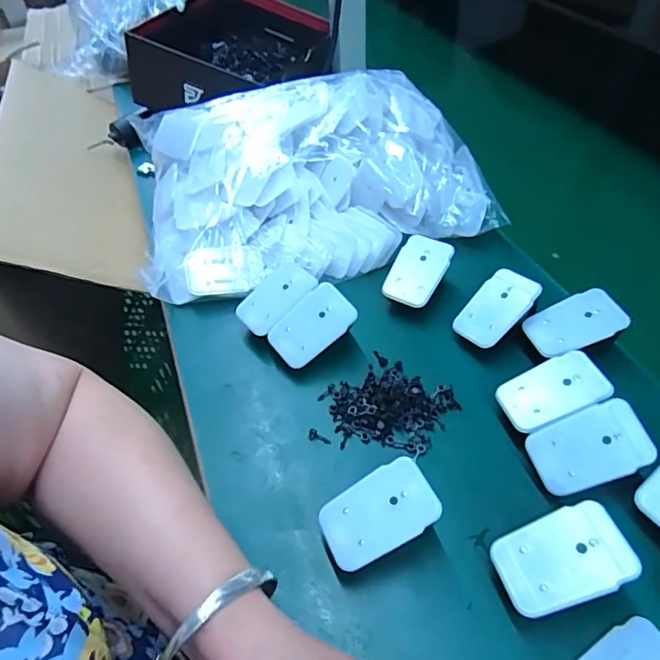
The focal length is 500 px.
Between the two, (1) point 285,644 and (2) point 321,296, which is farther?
(2) point 321,296

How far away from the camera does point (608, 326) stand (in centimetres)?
38.1

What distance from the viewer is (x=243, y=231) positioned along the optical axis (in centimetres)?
47.6

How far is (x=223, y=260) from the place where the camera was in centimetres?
47.5

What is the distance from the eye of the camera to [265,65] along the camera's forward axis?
72.5 cm

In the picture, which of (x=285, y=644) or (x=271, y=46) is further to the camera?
(x=271, y=46)

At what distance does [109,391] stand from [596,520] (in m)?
0.30

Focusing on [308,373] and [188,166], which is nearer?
[308,373]

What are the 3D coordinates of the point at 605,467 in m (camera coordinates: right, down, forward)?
(0.173, 0.086, 0.316)

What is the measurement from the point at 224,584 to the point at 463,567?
6.05 inches

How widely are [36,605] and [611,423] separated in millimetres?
327

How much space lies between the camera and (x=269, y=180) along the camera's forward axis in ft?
1.58

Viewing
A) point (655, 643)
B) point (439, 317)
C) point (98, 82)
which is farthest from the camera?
point (98, 82)

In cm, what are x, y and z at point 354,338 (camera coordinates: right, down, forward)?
(2.1, 0.7, 43.7)

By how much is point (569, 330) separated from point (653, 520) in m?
0.14

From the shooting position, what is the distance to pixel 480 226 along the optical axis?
0.50 m

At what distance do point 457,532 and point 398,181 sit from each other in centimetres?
31.5

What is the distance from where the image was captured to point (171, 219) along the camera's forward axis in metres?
0.49

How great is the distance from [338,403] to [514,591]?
0.17 m

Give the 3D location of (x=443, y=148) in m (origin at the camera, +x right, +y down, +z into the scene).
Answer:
(0.117, -0.186, 0.518)

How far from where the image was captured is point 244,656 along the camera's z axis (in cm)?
21.3

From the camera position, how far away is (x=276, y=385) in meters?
0.41

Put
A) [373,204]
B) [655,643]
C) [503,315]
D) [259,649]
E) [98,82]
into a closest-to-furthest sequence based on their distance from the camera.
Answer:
[259,649] → [655,643] → [503,315] → [373,204] → [98,82]
